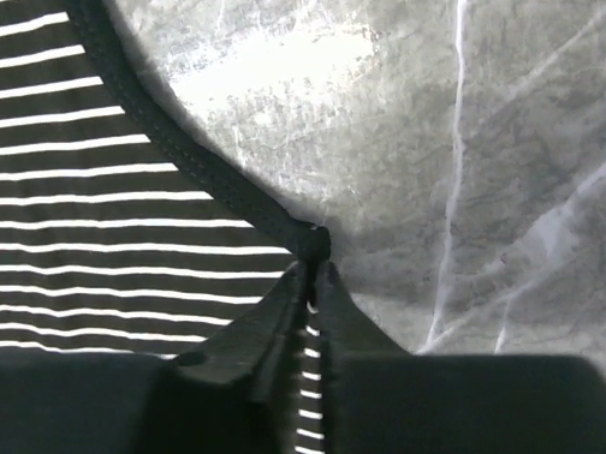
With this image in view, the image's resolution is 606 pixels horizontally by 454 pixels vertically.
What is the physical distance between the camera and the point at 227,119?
141 millimetres

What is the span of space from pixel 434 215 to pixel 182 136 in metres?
0.080

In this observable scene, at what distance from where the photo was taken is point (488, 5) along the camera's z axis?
0.352ft

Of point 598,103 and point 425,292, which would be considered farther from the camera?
point 425,292

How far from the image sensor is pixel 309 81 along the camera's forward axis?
5.06 inches

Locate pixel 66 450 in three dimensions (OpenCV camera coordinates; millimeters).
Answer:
(-15, 14, 31)

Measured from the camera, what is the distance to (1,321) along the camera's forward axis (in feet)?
0.706

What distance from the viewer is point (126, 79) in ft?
0.472

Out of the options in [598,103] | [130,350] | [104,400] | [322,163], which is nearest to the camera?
[104,400]

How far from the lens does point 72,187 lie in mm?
169

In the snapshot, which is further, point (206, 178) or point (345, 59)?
point (206, 178)

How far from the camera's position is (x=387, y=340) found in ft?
0.286

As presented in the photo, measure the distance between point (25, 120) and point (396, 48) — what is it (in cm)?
12.7

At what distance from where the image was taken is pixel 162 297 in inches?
6.93

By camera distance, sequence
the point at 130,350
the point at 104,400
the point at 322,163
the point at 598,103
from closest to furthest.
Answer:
the point at 104,400
the point at 598,103
the point at 322,163
the point at 130,350

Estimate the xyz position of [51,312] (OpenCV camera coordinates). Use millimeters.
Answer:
(-104, 36, 202)

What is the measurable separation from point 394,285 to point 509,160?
0.050 meters

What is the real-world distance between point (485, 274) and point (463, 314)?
0.015m

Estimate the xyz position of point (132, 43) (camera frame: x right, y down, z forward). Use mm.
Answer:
(-51, -55, 141)

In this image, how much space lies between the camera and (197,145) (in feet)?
0.483

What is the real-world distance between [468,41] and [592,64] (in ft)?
0.095

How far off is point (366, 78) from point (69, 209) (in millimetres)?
117

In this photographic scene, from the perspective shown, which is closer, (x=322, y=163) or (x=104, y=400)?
(x=104, y=400)
